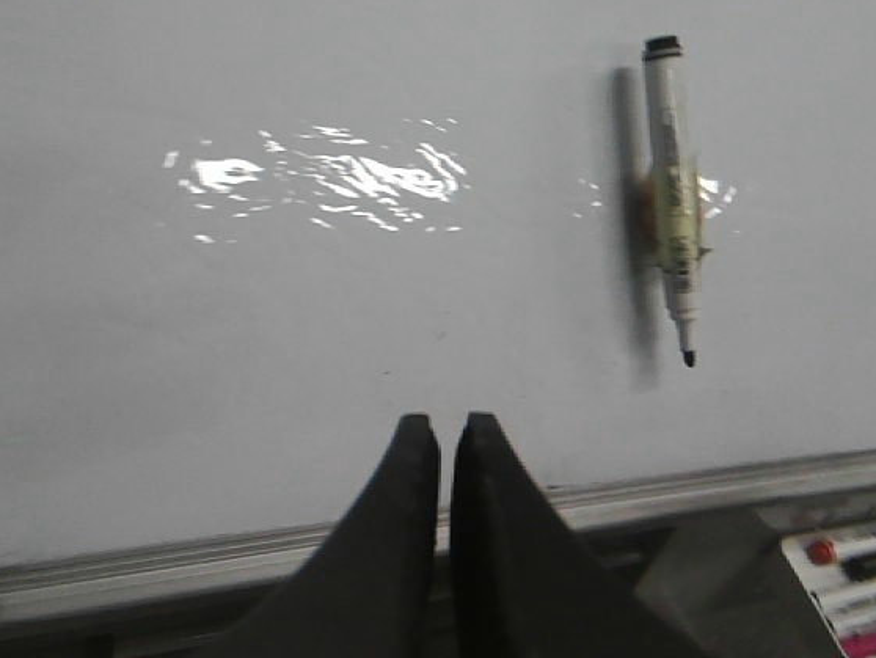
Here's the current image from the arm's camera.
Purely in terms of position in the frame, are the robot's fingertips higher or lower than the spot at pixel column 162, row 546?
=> Higher
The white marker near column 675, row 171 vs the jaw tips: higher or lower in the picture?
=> Higher
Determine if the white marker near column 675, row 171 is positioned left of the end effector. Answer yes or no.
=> No
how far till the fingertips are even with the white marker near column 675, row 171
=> 201 millimeters
